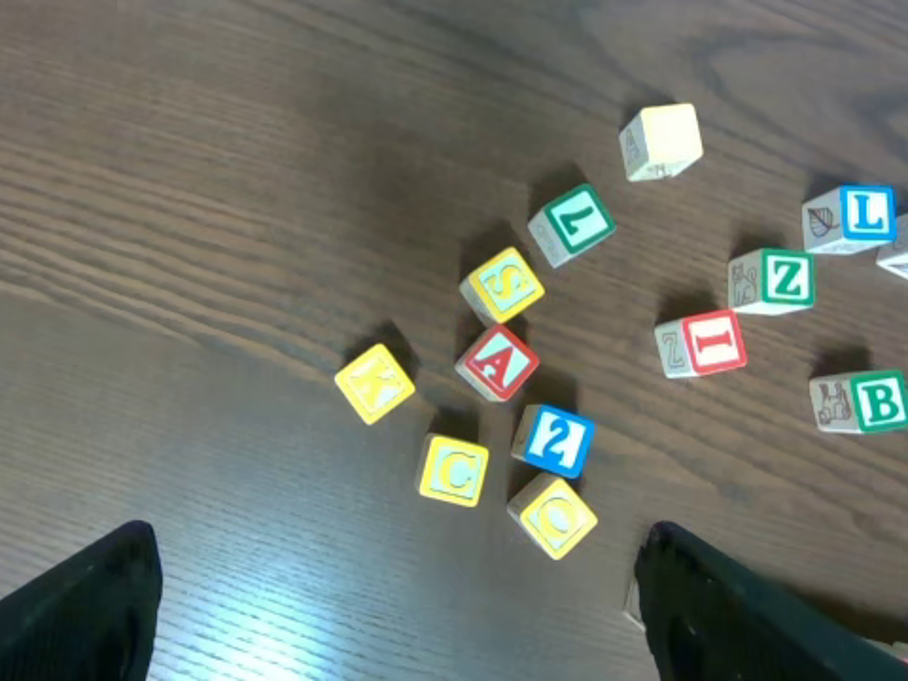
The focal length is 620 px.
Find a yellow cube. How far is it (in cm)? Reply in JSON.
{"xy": [375, 384], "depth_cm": 30.6}
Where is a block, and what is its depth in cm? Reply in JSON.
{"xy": [661, 135], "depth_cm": 32.6}
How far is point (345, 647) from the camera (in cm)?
32.1
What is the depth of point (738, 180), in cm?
35.9
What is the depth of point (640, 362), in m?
0.345
